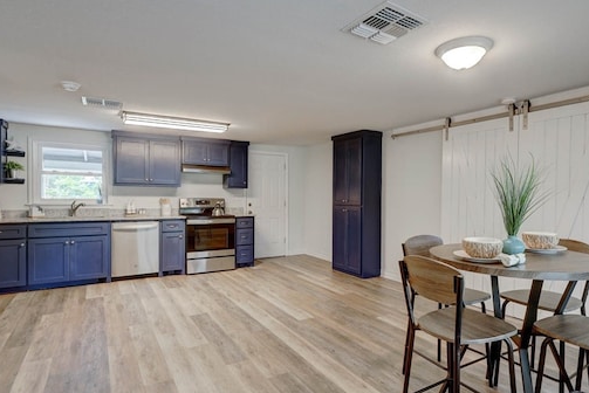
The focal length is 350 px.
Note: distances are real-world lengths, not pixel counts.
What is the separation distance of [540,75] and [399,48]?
134 cm

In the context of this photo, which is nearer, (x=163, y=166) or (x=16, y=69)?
(x=16, y=69)

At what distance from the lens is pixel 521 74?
2.65 meters

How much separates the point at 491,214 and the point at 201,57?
10.7 feet

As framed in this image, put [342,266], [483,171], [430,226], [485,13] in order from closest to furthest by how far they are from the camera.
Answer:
1. [485,13]
2. [483,171]
3. [430,226]
4. [342,266]

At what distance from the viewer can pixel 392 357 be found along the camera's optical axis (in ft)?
8.75

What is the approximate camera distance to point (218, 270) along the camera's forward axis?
5.77m

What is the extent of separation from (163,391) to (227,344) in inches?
29.0

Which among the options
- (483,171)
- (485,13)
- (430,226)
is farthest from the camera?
(430,226)

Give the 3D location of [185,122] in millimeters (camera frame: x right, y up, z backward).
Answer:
(-1420, 979, -4756)

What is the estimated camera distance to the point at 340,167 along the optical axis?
568 cm

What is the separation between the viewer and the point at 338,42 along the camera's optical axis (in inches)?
88.1

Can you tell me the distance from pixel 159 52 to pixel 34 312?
126 inches

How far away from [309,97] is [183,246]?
330 centimetres

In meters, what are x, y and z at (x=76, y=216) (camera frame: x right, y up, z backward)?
(-3.16, -0.31, -5.39)

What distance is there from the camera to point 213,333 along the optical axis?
324 cm

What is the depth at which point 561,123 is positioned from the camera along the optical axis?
3060 millimetres

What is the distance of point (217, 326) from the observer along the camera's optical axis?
341cm

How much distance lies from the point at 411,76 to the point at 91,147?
16.3 ft

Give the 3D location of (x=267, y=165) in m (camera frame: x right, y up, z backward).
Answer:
(-0.52, 0.62, -7.04)

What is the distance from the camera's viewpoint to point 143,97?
371cm

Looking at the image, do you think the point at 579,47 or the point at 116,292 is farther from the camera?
the point at 116,292

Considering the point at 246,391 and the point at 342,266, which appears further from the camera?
the point at 342,266
